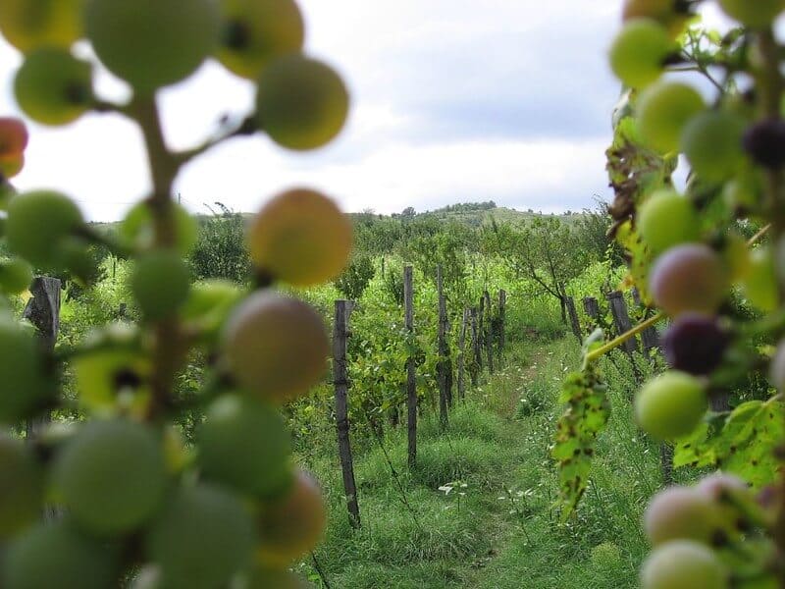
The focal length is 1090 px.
In camera coordinates, the green grape at (111, 476) has a depth of 148 mm.
The depth of the dark purple grape at (695, 344) is 186 mm.
In the depth comparison of the spot at (150, 437) and the spot at (40, 9), the closer one is the spot at (150, 437).
From the dark purple grape at (695, 344) to the green grape at (111, 476) it is 99 mm.
The spot at (258, 455) sits 156 mm from the camera.
The distance from the camera to the spot at (270, 106) is 166 mm.
distance from the spot at (270, 106) to the spot at (150, 437) is roughly 53 mm
The distance separating the spot at (258, 455) and the spot at (40, 9) is roughly 80 mm.
